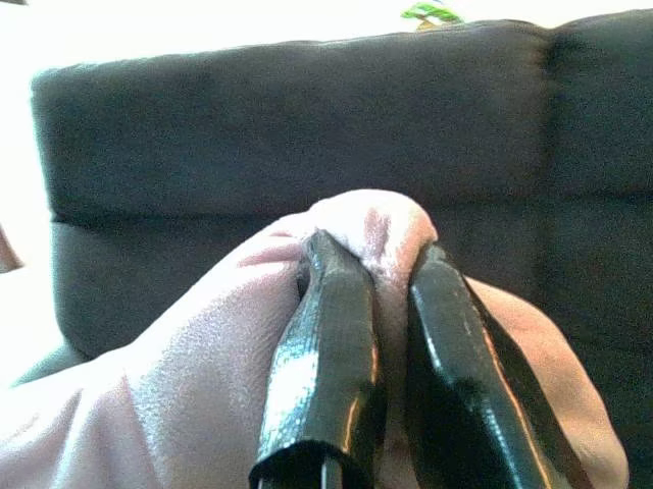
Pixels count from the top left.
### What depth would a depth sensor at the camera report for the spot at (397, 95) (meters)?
The spot at (397, 95) sits about 0.446 meters away.

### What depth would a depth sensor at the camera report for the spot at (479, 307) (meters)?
The spot at (479, 307) sits about 0.066 meters away.

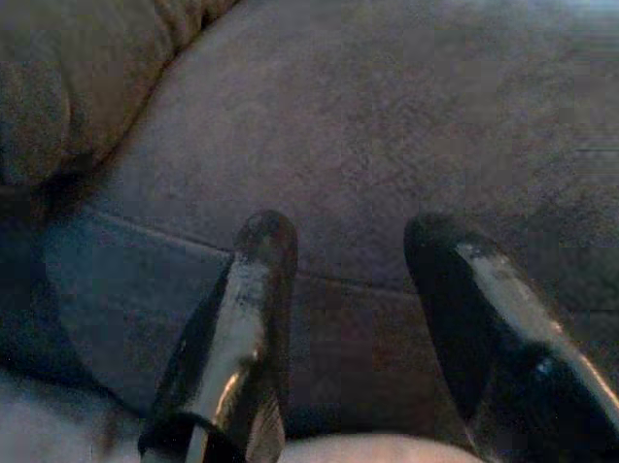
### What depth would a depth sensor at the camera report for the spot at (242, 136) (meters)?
The spot at (242, 136) sits about 0.183 meters away.

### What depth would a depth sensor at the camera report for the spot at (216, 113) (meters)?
The spot at (216, 113) sits about 0.192 meters away.

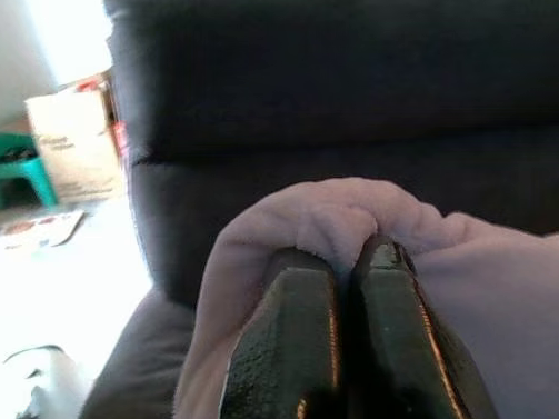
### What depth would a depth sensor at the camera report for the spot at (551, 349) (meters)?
The spot at (551, 349) sits about 0.090 meters away.

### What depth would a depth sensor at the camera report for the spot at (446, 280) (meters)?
The spot at (446, 280) sits about 0.101 meters away.

